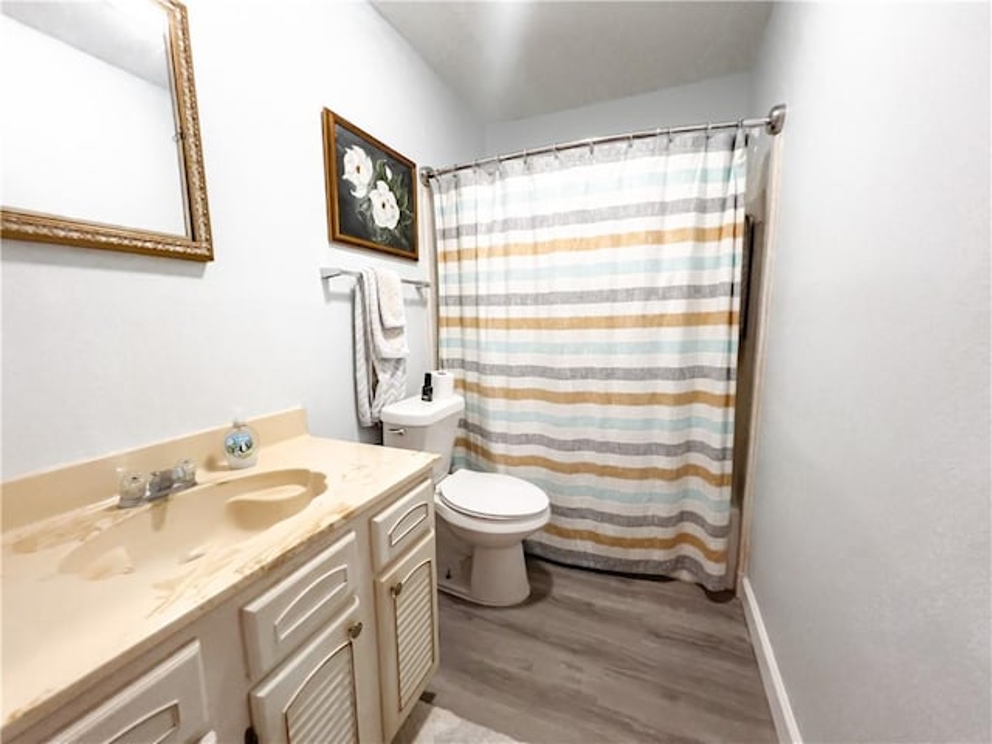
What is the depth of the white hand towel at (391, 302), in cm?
151.6
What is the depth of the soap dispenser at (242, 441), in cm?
100.9
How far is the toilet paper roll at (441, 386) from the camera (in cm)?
166.0
